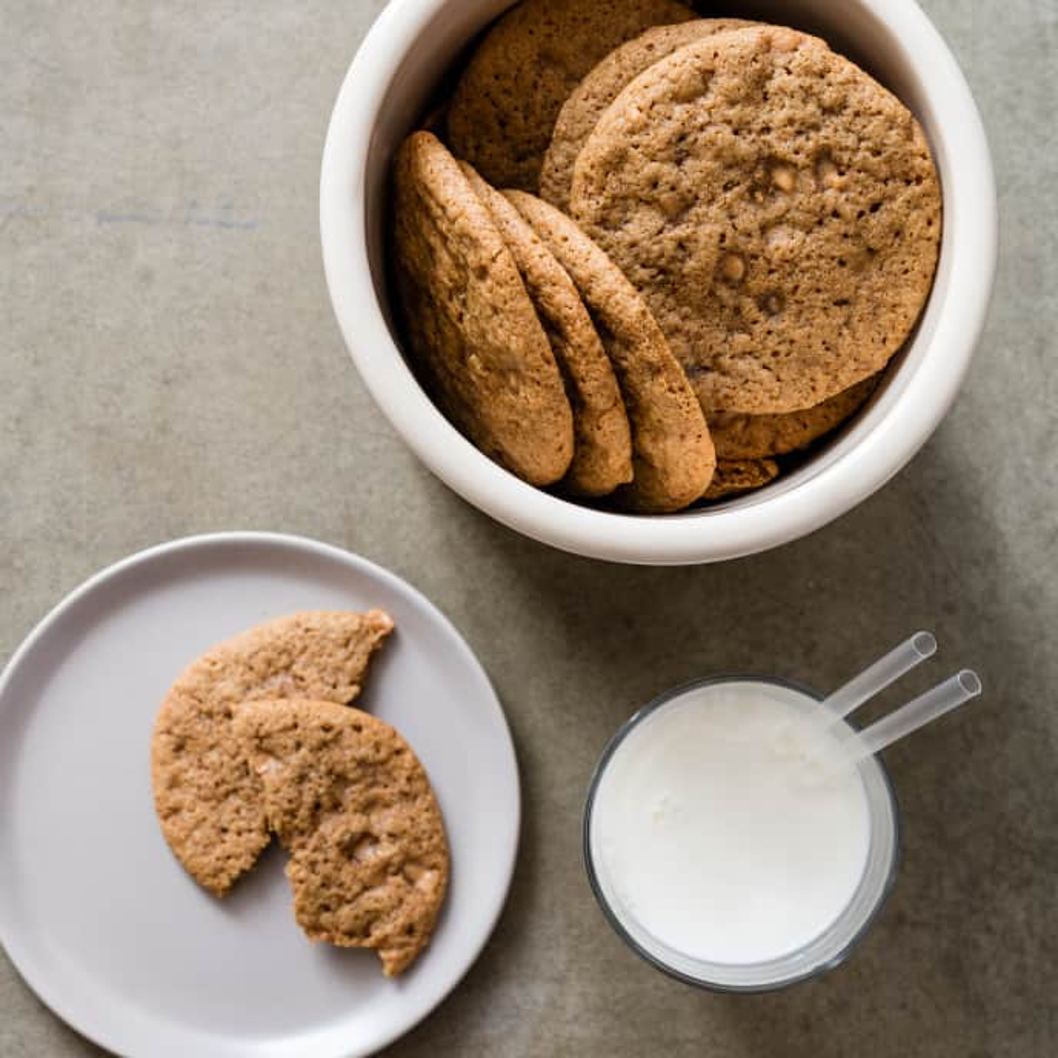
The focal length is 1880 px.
Depth of pixel <814, 262> from the viewer? 42.0 centimetres.
Depth to the clear drinking glass at pixel <789, 961>, please. 47.4 centimetres.
What's the distance from my viewpoint to the glass of milk at pixel <738, 834>? 47.9 centimetres.
How much deeper does pixel <145, 781> sit in the image than the round cookie at pixel <765, 214>? 9.2 centimetres.
Which lies at a shorter distance from the camera: pixel <731, 93> or pixel <485, 657>? Pixel <731, 93>.
How far into the scene is the clear plastic straw at pixel <915, 714>, counting from the camera? 46.6 centimetres.
What's the camera depth reading for the glass rim at pixel <612, 912>? 47.6 centimetres.
